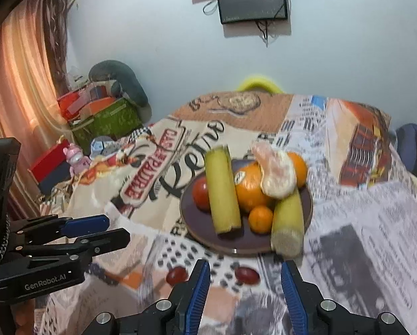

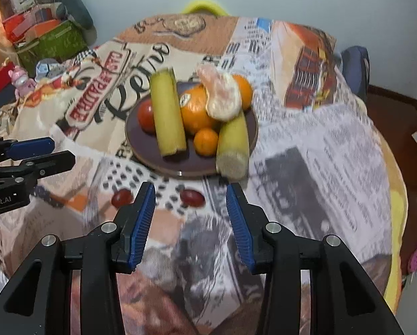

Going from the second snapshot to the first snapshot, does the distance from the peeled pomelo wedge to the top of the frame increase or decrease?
increase

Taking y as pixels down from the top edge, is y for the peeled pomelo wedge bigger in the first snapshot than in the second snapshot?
yes

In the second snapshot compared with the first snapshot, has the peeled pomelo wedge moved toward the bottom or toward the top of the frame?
toward the top

